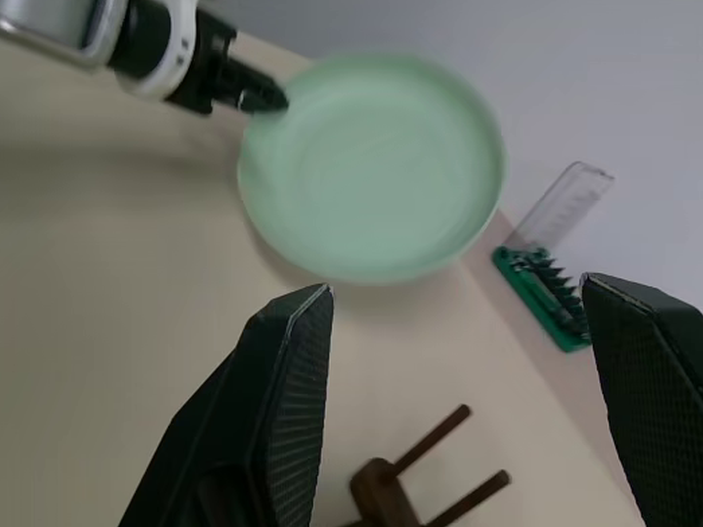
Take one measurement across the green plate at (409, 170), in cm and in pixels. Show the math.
Actual size ≈ 20.0 cm
Opposite edges: (238, 170), (506, 170)
Size in the image = 506 - 238 = 268 px
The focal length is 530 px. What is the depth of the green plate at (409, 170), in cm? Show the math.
Distance from the camera = focal length · actual size / size in the image = 530 · 20.0 / 268 = 39.6 cm
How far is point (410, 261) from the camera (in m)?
0.39
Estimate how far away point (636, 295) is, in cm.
8.4
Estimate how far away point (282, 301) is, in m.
0.08
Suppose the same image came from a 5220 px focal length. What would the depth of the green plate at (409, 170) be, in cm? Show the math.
Distance from the camera = focal length · actual size / size in the image = 5220 · 20.0 / 268 = 389.6 cm
